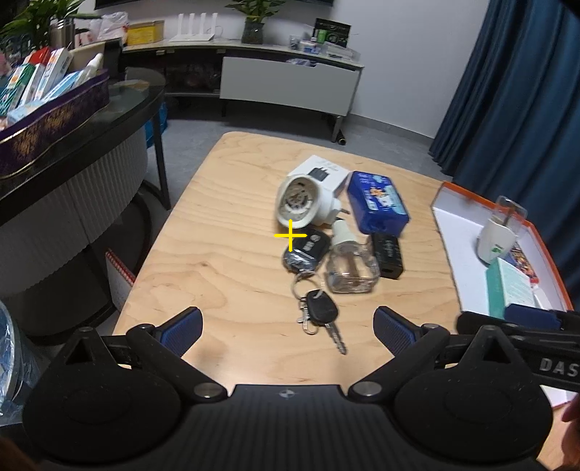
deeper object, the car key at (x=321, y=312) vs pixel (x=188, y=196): pixel (x=188, y=196)
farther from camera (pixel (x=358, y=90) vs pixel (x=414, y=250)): pixel (x=358, y=90)
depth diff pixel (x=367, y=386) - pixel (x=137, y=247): -579 millimeters
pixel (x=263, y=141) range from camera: 405 millimeters
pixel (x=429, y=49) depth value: 1097 millimeters
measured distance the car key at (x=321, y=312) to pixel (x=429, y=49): 1691 millimeters
